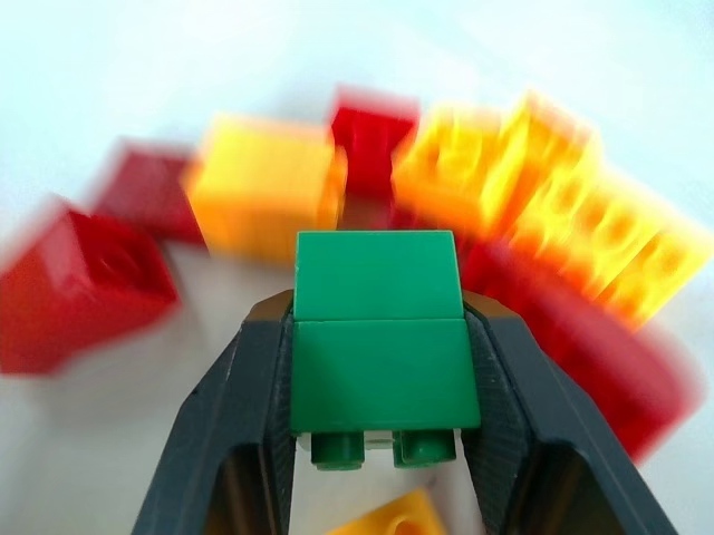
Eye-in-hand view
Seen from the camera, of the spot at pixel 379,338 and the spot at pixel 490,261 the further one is the spot at pixel 490,261.
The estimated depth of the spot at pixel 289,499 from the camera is 2.8 inches.
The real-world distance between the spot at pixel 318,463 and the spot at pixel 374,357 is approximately 0.8 inches.
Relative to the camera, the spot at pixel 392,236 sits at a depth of 3.5 inches.
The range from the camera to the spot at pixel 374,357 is 3.0 inches.
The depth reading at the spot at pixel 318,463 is 2.9 inches.
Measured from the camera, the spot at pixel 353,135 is 5.6 inches away.
